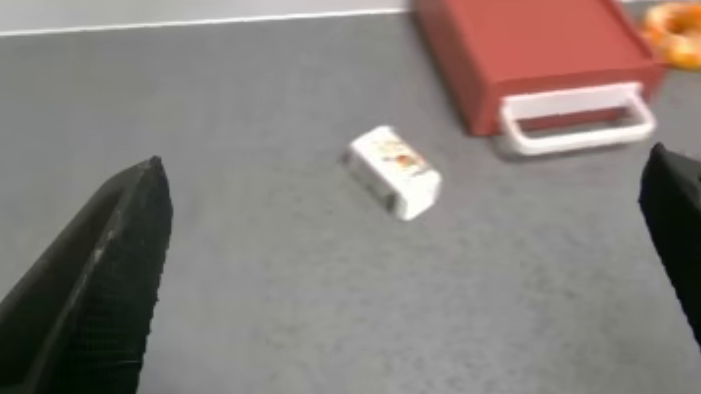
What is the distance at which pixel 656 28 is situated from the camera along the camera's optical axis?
75.6cm

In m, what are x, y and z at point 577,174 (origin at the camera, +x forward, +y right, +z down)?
(0.632, 0.227, -0.023)

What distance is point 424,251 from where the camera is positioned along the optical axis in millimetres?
562

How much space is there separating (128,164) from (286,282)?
0.639 feet

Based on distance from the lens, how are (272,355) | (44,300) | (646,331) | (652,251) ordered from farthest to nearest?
(652,251) > (646,331) > (272,355) > (44,300)

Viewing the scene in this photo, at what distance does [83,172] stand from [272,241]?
19.0 cm

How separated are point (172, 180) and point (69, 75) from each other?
0.605 ft

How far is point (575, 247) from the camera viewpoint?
0.577 m

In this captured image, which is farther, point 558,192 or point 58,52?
point 58,52

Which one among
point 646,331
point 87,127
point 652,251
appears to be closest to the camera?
point 646,331

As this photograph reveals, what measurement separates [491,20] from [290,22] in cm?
23.3

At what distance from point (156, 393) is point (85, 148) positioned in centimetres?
25.7

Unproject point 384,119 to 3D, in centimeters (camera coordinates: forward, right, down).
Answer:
(65.8, 3.6, -8.0)

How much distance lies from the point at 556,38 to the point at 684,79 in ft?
0.664

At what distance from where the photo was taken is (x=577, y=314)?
1.754 feet

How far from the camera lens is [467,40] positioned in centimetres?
63.1

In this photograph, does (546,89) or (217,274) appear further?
(546,89)

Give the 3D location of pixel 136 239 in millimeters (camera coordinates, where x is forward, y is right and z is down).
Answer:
(103, -34, 7)

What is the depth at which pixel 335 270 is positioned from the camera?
1.778 feet

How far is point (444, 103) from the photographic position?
678 millimetres

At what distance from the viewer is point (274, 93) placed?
0.669m

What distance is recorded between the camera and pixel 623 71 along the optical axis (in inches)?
24.42

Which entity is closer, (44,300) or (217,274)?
(44,300)
